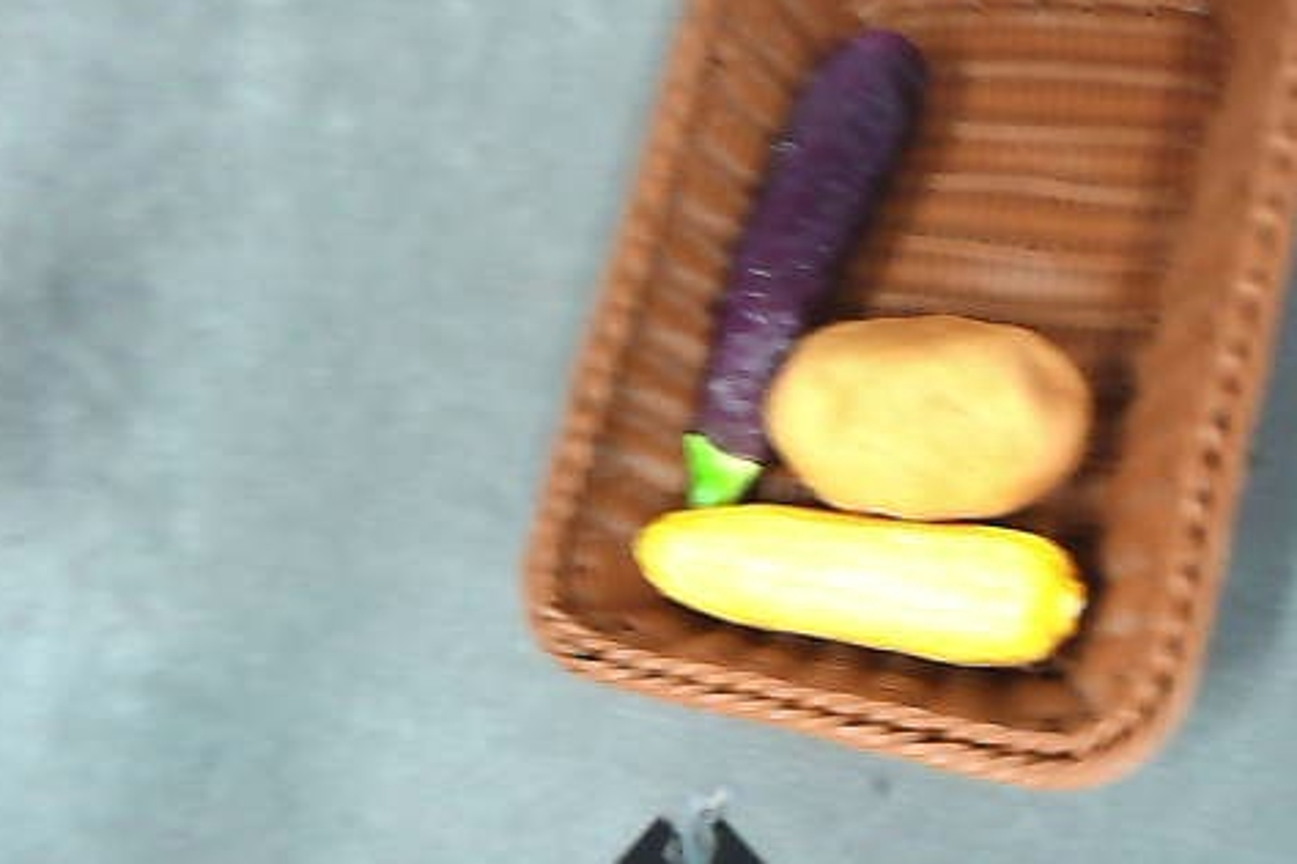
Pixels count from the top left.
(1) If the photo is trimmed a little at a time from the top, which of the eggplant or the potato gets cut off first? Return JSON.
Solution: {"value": "the eggplant"}
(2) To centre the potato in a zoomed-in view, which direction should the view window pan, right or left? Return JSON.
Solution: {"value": "right"}
